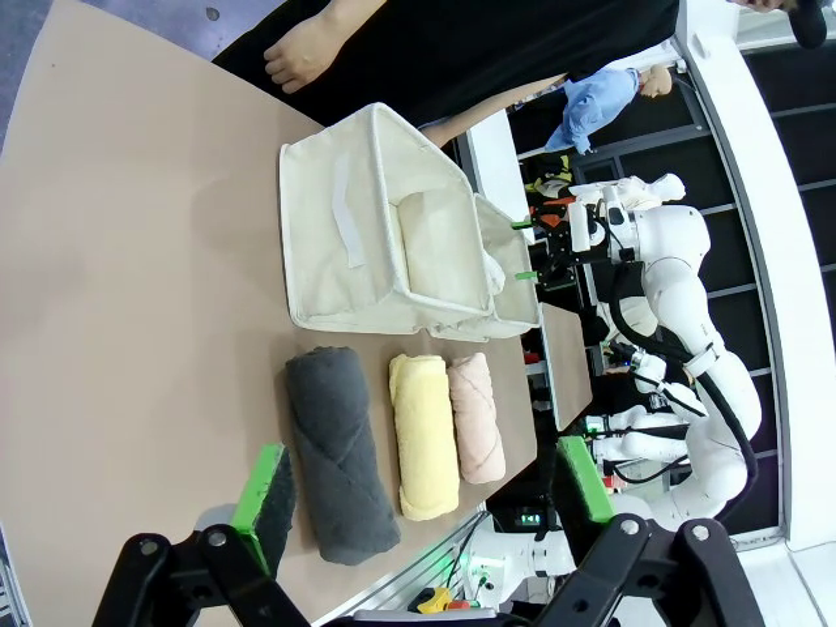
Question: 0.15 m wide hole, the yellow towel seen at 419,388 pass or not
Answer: yep

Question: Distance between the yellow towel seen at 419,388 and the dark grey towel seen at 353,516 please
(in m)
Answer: The 3D distance between the yellow towel seen at 419,388 and the dark grey towel seen at 353,516 comes to 0.218 m.

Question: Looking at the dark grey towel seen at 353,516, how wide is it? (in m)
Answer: In reality, the dark grey towel seen at 353,516 is 0.071 m wide.

